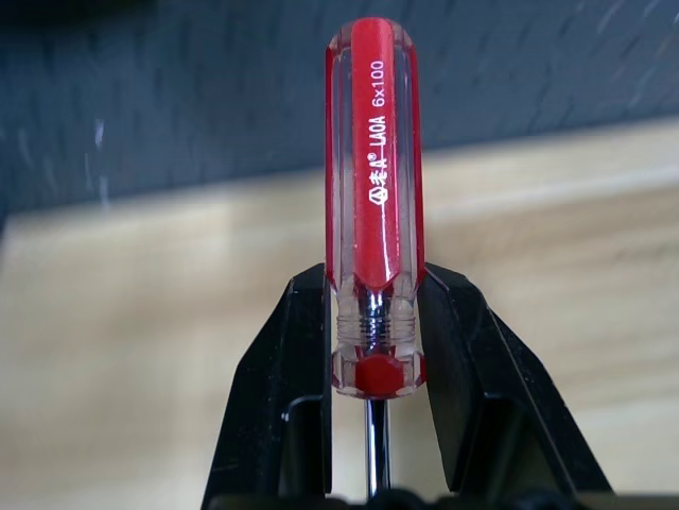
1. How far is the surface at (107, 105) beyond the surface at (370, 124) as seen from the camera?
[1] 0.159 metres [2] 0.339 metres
1
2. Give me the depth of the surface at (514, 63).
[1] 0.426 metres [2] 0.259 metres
2
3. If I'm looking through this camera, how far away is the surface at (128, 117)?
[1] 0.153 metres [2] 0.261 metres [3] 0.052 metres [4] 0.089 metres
2
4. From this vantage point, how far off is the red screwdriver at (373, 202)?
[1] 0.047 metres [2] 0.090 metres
2
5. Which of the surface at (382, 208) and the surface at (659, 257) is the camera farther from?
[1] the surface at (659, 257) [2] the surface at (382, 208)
1
